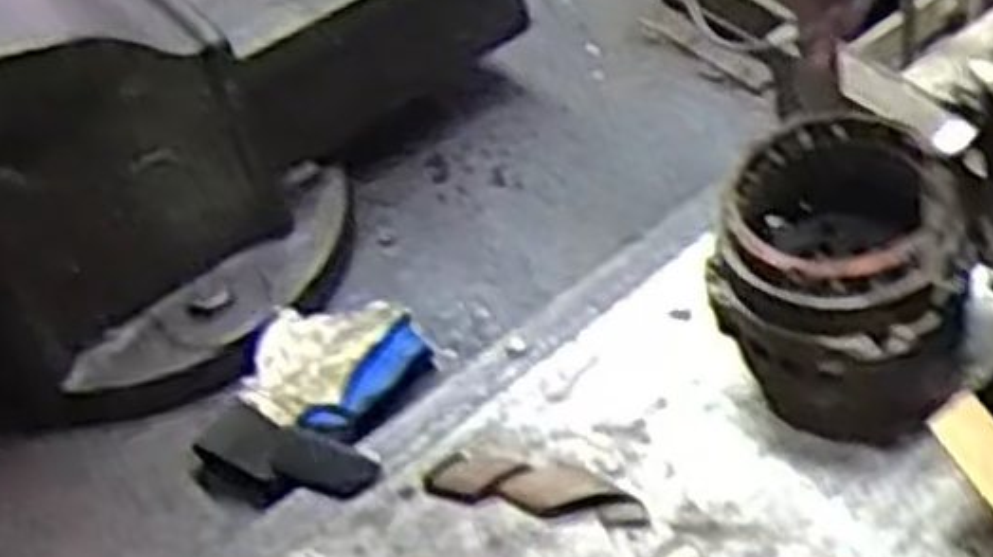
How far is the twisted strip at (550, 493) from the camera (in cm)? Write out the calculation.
Endpoints: (421, 479), (648, 513)
Actual size ≈ 11.8 cm
Size in pixels = sqrt((648 - 421)^2 + (513 - 479)^2) = 230 px
Focal length ≈ 1520 px
Depth = focal length * actual size / size in pixels = 1520 * 11.8 / 230 = 78.0 cm
